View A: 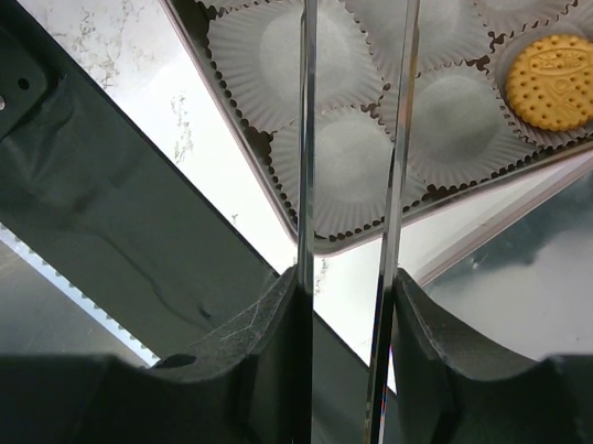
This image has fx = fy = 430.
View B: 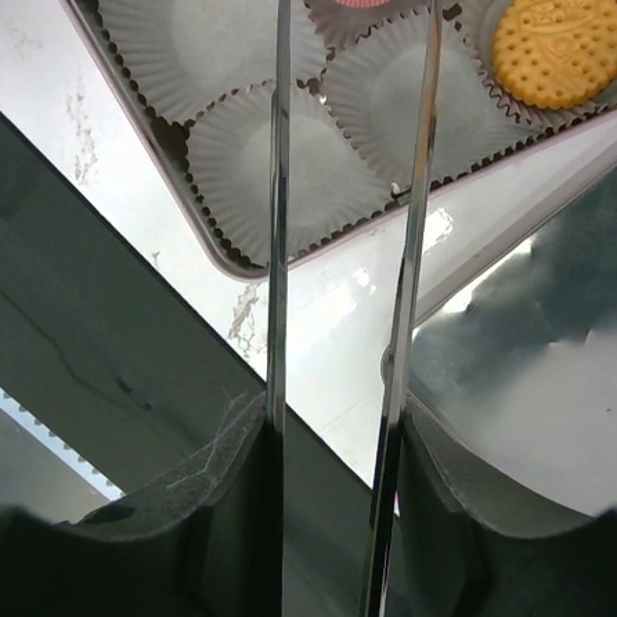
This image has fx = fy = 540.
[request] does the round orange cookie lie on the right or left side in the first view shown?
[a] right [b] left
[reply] a
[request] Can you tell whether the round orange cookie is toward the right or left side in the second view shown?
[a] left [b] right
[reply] b
